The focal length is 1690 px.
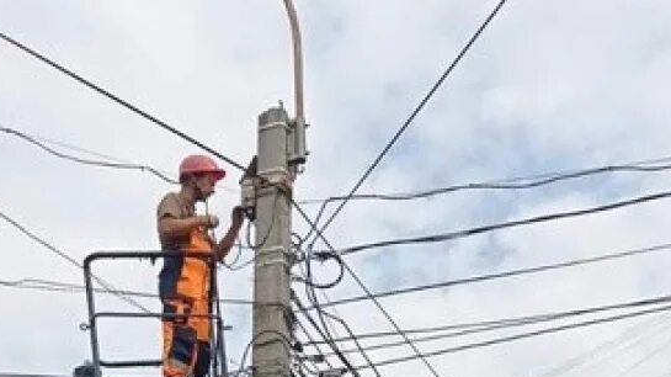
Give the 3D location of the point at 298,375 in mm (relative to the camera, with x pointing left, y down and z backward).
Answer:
(230, 1158, -10466)

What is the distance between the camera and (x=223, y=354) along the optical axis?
11.1 m

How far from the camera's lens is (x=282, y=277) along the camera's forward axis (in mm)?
10088

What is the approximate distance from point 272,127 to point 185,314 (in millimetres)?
1318

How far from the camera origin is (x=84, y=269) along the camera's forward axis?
11.3 m

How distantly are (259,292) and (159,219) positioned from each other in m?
1.35

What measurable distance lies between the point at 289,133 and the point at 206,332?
1394 millimetres

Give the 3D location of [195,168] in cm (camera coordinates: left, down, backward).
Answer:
(95, -14, -1144)

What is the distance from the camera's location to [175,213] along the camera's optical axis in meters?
11.2

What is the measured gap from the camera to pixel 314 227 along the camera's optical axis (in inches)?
440

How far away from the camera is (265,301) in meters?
10.0

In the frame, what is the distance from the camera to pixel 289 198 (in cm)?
1045

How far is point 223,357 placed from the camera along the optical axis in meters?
11.1

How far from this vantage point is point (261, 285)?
10.1 metres

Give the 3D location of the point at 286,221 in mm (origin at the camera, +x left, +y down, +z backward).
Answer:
(301, 200, -10315)
